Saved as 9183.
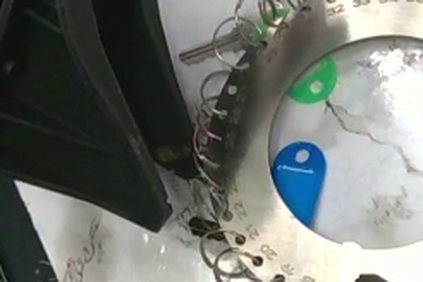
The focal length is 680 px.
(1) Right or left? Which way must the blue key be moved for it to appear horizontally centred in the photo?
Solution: left
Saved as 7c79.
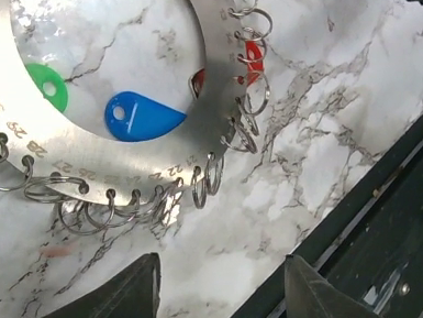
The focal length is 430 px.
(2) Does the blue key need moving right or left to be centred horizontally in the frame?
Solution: right
